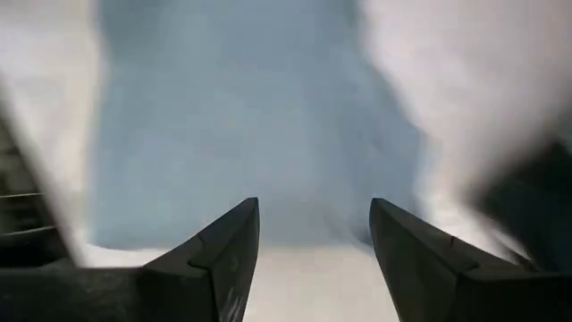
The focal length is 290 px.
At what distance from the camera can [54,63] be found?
325 millimetres

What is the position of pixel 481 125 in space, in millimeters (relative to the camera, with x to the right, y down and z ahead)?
(173, -33, 258)

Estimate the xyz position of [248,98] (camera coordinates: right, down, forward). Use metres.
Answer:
(-0.040, -0.063, 0.291)

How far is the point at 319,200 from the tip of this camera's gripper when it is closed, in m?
0.17

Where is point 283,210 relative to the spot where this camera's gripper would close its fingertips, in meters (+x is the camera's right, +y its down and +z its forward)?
(-0.014, 0.029, 0.174)

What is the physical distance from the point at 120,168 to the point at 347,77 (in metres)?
0.26

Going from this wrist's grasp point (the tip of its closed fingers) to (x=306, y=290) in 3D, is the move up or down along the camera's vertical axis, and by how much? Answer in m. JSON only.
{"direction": "down", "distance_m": 0.104}

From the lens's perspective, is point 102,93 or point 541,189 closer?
point 541,189

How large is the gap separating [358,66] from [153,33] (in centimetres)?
21.9

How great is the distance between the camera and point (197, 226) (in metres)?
0.29

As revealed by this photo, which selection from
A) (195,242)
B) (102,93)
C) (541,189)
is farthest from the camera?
(102,93)

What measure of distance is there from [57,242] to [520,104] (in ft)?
1.56

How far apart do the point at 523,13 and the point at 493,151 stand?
126 mm

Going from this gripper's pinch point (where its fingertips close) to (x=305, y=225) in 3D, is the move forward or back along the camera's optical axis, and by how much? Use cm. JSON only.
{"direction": "forward", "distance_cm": 17.0}

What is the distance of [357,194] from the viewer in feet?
0.90

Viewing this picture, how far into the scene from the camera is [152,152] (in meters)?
0.30

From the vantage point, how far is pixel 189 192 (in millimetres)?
297

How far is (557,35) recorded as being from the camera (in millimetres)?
251

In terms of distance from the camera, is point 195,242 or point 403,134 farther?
point 403,134

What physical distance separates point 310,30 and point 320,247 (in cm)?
21.0

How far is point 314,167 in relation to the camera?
0.918 feet

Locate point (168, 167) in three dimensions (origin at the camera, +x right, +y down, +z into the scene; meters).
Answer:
(-0.124, 0.006, 0.301)

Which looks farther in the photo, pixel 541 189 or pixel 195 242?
pixel 541 189

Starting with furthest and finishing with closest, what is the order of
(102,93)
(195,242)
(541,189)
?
(102,93) > (541,189) > (195,242)

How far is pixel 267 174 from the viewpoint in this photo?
0.29m

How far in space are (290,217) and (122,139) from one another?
0.20 m

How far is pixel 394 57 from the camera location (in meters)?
0.27
